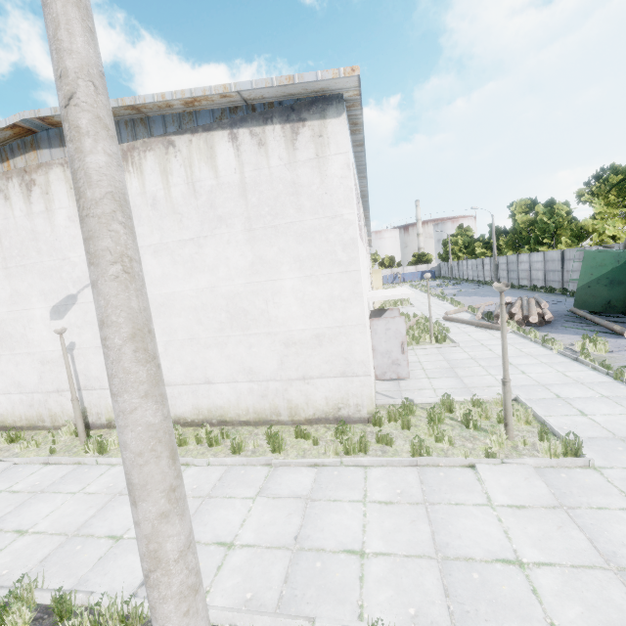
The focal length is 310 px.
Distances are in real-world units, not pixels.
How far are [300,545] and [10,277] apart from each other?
1136 cm

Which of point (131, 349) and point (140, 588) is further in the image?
point (140, 588)

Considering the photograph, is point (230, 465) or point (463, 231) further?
point (463, 231)

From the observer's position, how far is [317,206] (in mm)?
7605

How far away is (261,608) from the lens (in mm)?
3811

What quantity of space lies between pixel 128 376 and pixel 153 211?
725 cm

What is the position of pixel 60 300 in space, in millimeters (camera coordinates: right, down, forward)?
(-7592, -367, 9398)

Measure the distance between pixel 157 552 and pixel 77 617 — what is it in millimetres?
2355

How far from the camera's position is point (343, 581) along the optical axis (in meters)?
4.03

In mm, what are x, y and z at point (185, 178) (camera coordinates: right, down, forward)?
(-3320, -3498, 8141)

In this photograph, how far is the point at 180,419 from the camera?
916 cm

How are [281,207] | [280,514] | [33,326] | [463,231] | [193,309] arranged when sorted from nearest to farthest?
[280,514]
[281,207]
[193,309]
[33,326]
[463,231]

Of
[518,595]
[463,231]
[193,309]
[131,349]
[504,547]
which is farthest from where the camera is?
[463,231]

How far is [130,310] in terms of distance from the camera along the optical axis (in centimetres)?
259

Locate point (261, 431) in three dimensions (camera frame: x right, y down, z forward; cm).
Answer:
(-137, 317, 834)

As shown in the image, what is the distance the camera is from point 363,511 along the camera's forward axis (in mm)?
5172

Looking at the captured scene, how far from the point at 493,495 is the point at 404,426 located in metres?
2.56

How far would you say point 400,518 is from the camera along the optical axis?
492cm

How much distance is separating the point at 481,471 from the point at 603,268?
57.0ft

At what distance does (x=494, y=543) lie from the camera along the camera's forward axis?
431 centimetres

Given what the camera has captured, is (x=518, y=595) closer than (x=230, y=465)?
Yes

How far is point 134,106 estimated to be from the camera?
7.60 metres

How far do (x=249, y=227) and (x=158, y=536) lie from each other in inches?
264
